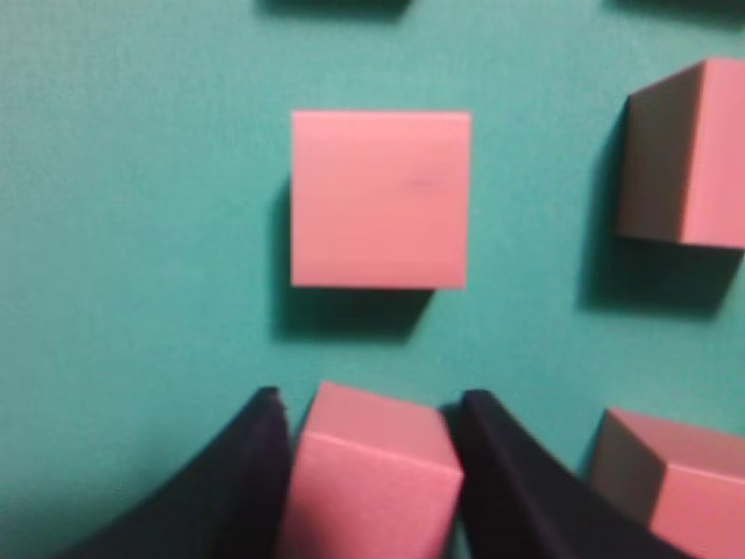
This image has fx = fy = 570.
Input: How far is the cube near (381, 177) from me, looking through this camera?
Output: 95 mm.
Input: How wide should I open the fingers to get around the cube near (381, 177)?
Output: 29 mm.
